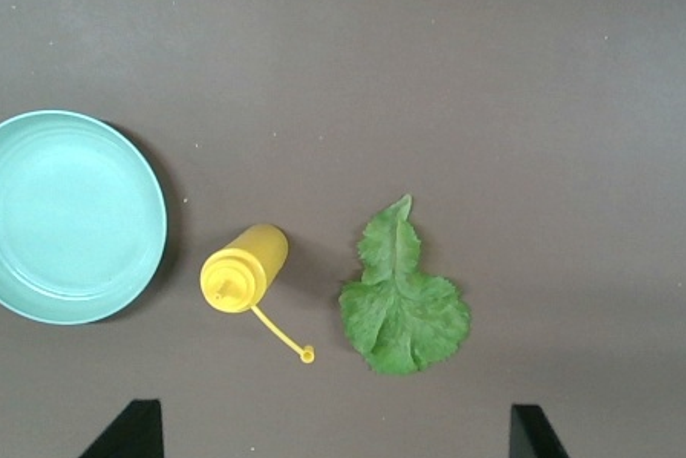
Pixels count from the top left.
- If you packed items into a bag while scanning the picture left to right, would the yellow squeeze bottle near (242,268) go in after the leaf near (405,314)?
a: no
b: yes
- a: no
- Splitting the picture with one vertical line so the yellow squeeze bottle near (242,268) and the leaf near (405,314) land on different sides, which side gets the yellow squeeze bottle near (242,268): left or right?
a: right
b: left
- b: left
